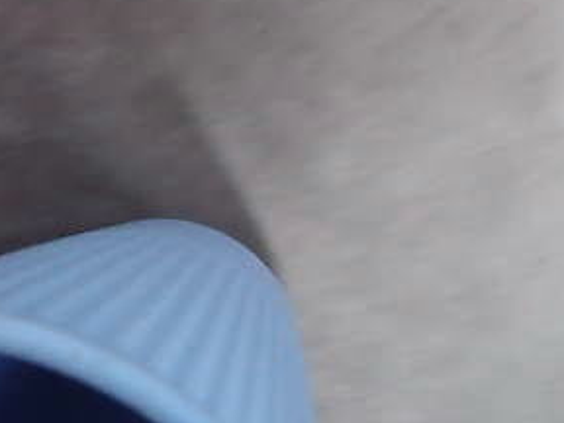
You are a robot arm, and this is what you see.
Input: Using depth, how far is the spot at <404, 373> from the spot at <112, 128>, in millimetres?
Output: 87 mm
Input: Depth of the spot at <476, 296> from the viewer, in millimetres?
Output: 207 mm
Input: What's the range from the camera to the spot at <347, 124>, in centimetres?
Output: 20.0 cm
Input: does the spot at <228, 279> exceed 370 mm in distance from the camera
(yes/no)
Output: no
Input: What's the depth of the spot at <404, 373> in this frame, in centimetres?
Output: 20.8 cm
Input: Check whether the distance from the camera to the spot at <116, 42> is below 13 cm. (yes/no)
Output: no
